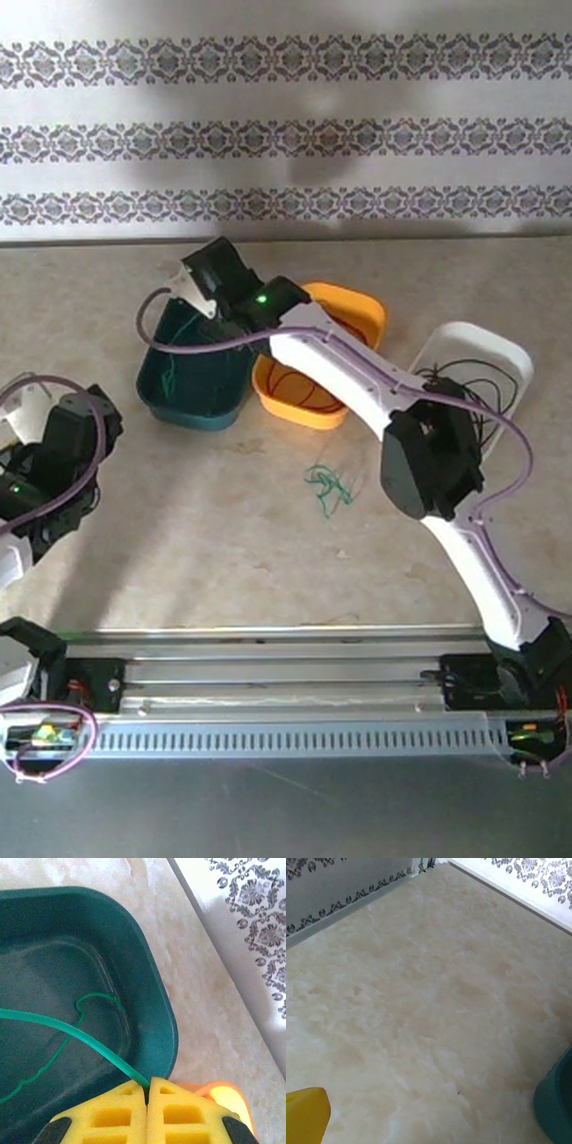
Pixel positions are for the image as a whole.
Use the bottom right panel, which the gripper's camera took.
Q1. Relative to the gripper, how far over to the left or right is the teal tray @ [568, 1079] (cm)?
A1. Right by 14.6 cm

Q2. What's the remaining forward stroke to the teal tray @ [568, 1079] (cm)?
A2. 17.2 cm

